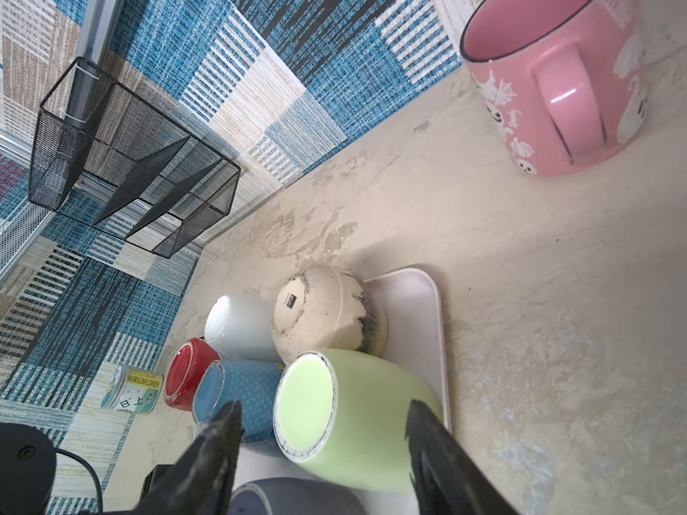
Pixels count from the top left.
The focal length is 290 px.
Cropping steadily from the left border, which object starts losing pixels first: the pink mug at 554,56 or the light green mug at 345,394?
The light green mug
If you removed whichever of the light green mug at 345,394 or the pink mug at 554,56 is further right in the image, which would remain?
The light green mug
